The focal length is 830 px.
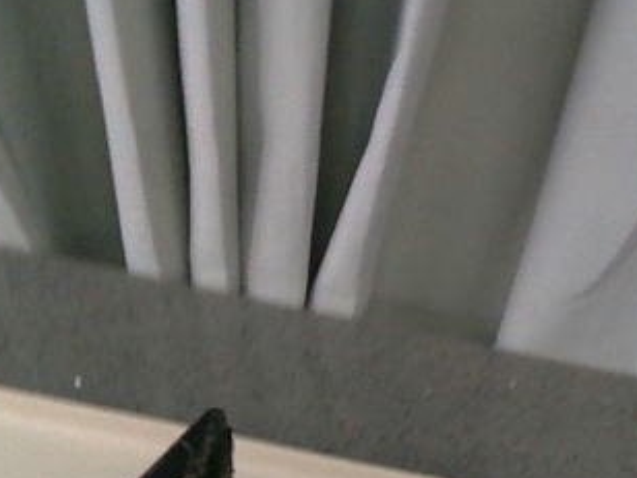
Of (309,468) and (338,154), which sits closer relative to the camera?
(309,468)

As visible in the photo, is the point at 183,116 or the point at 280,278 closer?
the point at 183,116

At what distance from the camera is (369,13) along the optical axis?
1.158ft

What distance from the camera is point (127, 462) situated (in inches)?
14.89

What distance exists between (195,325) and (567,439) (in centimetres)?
20.3

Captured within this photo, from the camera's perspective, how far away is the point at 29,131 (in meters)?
0.463

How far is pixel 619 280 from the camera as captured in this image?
14.90 inches

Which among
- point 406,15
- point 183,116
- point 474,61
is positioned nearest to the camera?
point 406,15

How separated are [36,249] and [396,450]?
9.84 inches

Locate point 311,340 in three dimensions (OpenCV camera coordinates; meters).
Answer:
(-0.003, 0.054, 0.443)

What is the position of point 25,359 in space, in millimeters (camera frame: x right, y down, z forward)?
(-149, 61, 428)

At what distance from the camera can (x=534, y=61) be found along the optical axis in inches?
14.04

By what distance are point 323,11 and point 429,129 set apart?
0.251 ft

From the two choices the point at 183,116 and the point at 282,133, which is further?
the point at 183,116

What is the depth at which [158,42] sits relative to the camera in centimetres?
38.8

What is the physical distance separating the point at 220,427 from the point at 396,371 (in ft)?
1.116

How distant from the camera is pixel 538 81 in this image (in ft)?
1.191

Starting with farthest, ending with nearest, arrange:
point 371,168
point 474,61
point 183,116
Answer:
point 183,116, point 371,168, point 474,61

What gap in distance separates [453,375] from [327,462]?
0.091 m

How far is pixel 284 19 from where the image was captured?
0.346m

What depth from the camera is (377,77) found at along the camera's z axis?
0.371 m

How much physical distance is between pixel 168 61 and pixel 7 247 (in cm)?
17.6

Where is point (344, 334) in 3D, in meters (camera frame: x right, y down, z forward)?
(0.014, 0.052, 0.446)
